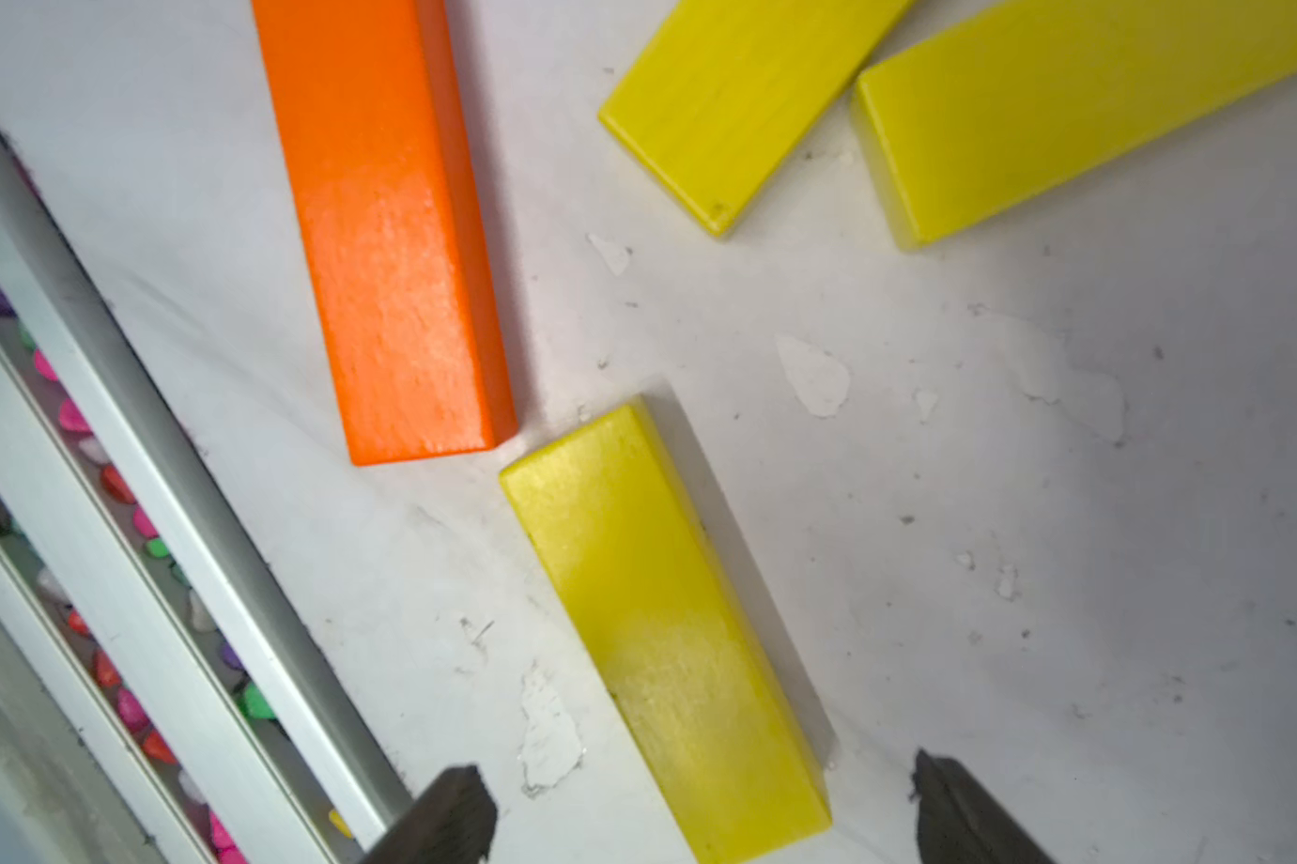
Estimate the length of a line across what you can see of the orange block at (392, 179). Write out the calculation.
Physical size ≈ 3.2 cm
Edges: (294, 200), (472, 163)
Size in the image = √((472 - 294)² + (200 - 163)²) = 182 px
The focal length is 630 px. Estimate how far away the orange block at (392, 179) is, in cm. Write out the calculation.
Distance from the camera = focal length · physical size / size in the image = 630 · 3.2 / 182 = 11.1 cm
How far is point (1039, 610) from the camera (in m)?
0.131
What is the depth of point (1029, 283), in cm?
12.1
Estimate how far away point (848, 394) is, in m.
0.127
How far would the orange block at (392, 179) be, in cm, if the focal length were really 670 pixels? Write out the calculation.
Distance from the camera = focal length · physical size / size in the image = 670 · 3.2 / 182 = 11.8 cm
